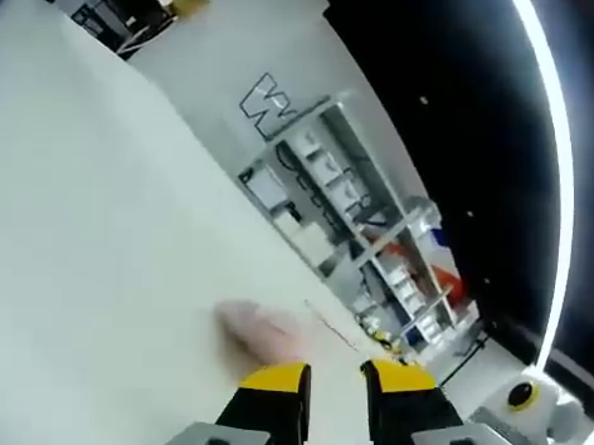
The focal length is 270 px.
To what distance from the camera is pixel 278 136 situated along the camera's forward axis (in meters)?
2.15

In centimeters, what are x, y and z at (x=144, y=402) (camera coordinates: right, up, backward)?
(-6.5, -6.8, -7.6)

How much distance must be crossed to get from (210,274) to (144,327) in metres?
0.13

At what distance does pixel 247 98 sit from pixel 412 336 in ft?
13.86

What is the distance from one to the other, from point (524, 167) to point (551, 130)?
2.007ft

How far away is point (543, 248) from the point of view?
2191mm

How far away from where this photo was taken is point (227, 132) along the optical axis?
8.605ft

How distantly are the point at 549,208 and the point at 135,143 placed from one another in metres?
3.20

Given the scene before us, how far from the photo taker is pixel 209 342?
154 mm

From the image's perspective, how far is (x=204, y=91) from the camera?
2375 millimetres

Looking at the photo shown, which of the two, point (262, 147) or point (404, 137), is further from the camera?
point (404, 137)

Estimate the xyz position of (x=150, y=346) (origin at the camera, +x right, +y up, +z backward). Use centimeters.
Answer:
(-7.4, -5.7, -10.6)

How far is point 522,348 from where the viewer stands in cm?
332.6

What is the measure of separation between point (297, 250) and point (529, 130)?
2.56 m

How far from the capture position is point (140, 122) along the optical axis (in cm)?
37.4

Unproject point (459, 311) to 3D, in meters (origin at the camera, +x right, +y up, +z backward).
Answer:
(3.142, -1.702, -4.279)

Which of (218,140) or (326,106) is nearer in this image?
(326,106)

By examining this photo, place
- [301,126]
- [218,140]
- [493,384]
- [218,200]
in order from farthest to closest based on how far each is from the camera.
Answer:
[493,384], [218,140], [301,126], [218,200]

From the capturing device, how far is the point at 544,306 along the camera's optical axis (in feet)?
8.38

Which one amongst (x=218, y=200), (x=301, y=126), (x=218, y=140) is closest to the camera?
(x=218, y=200)

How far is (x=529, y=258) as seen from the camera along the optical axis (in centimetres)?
249.5

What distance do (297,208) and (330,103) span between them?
4.376ft
